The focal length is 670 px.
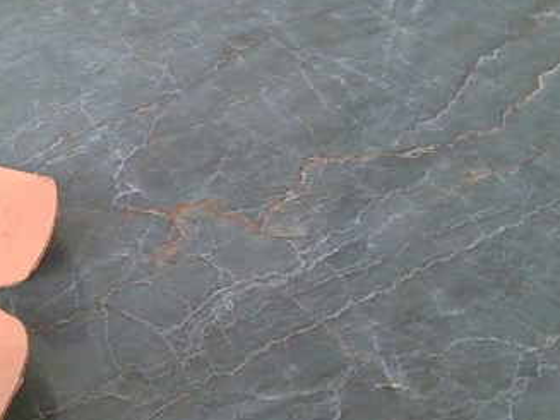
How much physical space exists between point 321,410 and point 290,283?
0.040m

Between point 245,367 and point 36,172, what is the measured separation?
10.1 cm

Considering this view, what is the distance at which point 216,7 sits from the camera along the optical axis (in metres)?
0.292

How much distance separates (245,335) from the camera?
0.606 ft

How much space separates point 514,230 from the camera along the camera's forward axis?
217 mm

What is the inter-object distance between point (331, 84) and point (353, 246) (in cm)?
7.7

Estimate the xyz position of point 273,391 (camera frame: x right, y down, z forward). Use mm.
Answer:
(-2, 47, 174)

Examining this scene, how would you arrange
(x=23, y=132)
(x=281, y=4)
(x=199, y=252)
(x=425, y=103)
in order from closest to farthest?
(x=199, y=252) < (x=23, y=132) < (x=425, y=103) < (x=281, y=4)

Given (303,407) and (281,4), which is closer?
(303,407)

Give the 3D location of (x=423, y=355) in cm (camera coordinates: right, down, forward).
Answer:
(3.8, 3.9, 18.5)

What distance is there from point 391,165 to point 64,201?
0.360 feet

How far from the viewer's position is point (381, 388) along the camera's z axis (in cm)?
17.7

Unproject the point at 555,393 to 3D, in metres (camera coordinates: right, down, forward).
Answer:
(0.070, 0.047, 0.181)

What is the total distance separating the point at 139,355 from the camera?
0.178 m

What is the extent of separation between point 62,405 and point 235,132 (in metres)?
0.114

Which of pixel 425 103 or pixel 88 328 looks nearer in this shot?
pixel 88 328

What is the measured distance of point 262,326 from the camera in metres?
0.187

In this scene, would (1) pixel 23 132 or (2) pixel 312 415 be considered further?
(1) pixel 23 132

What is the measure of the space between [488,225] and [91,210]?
0.125 metres

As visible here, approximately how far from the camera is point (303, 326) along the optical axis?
0.188m

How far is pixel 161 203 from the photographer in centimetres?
21.5

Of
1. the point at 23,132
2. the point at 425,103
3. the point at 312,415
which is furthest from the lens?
the point at 425,103

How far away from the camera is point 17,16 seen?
0.923ft
